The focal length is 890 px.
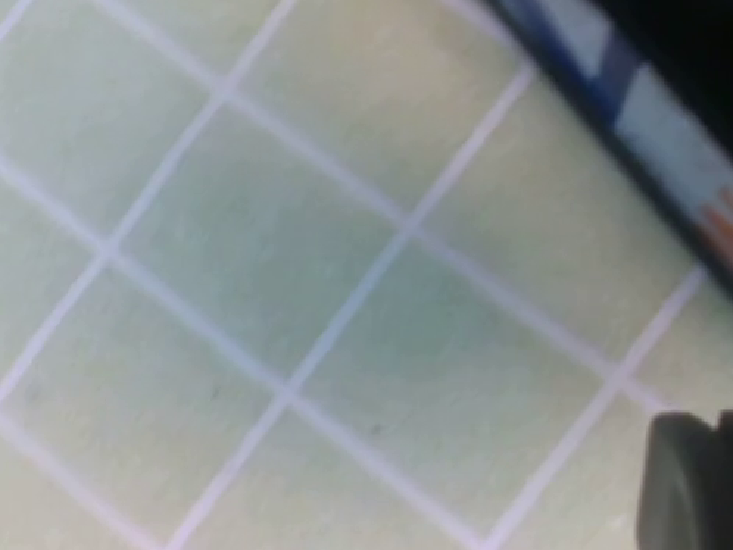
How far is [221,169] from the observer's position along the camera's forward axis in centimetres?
19.5

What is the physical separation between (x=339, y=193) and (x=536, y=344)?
2.03 inches

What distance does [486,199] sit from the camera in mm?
182

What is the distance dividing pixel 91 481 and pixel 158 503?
0.016m

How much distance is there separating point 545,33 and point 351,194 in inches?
1.94

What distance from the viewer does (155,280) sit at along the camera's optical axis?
0.639 ft

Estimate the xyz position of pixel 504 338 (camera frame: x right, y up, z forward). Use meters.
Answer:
(0.027, -0.013, 0.177)

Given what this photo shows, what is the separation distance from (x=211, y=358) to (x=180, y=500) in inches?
1.19

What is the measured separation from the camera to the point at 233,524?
18.2cm

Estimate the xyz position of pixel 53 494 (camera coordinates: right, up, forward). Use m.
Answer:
(-0.067, -0.047, 0.190)

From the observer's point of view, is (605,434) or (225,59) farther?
(225,59)

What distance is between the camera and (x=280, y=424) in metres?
0.184

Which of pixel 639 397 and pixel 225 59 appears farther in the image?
pixel 225 59

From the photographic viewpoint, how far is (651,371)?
0.171m

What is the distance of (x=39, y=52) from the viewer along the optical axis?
0.690 ft

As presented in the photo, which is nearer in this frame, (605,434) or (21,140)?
(605,434)

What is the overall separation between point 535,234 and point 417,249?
24 mm

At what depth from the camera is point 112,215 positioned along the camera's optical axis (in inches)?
7.85

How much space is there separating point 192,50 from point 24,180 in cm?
4.8

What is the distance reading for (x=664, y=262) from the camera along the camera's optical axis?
17.3 centimetres

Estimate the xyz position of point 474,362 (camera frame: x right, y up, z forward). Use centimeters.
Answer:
(2.2, -1.7, 17.7)
